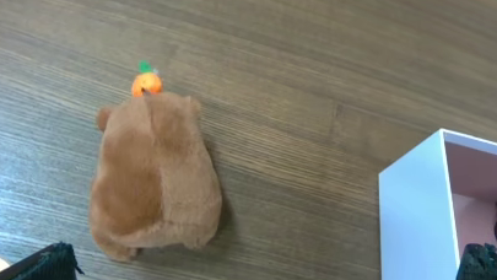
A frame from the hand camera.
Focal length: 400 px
Were the photo reflected across its horizontal midline, where would the brown plush toy end up, right or left?
=> Left
If the left and right halves of the photo were swapped, would the brown plush toy end up in the right half?
=> Yes
